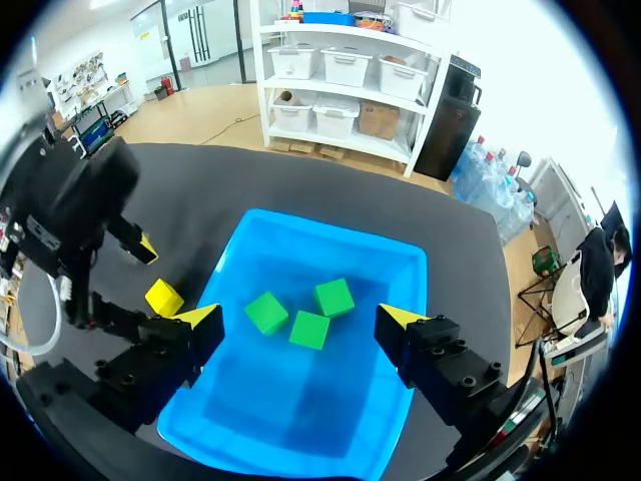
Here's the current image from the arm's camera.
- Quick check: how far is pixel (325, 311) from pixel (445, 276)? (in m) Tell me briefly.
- Looks like 0.172 metres.
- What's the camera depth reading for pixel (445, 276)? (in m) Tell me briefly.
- Roughly 0.229 metres from the viewpoint.
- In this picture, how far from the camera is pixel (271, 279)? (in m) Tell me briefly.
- 0.222 metres, roughly.
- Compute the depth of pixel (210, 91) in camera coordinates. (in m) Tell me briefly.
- Depth: 2.456 metres.
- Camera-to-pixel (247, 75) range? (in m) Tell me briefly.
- Somewhere near 2.432 metres.
